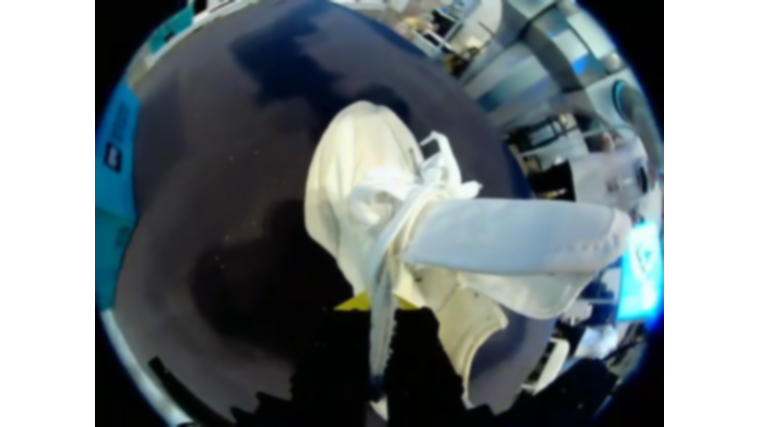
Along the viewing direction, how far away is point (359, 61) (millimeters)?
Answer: 241 millimetres
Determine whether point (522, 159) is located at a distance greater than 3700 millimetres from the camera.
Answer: No
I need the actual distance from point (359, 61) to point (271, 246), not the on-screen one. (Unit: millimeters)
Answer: 320 millimetres
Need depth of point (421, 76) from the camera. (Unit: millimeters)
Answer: 279 millimetres
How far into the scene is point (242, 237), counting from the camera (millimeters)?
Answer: 158 millimetres
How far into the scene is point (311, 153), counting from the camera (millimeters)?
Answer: 195 millimetres
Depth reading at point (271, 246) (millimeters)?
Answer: 168 millimetres
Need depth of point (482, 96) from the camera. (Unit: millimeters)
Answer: 498 millimetres
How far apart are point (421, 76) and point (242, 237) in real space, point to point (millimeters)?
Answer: 385 millimetres
